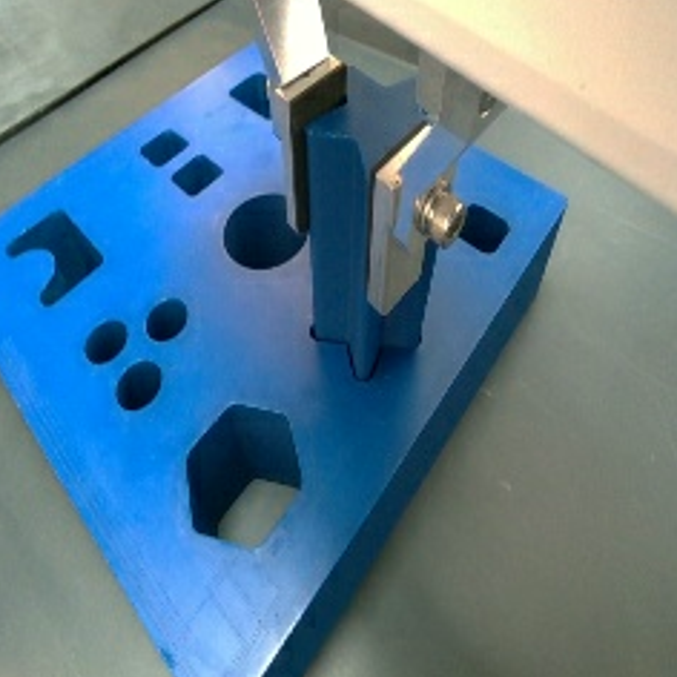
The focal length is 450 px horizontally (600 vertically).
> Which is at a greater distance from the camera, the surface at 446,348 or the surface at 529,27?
the surface at 446,348
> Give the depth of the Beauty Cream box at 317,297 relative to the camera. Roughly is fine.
I don't see a Beauty Cream box.
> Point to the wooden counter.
I can't tell, because I don't see any wooden counter.
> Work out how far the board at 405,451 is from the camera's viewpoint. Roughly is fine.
roughly 6 in
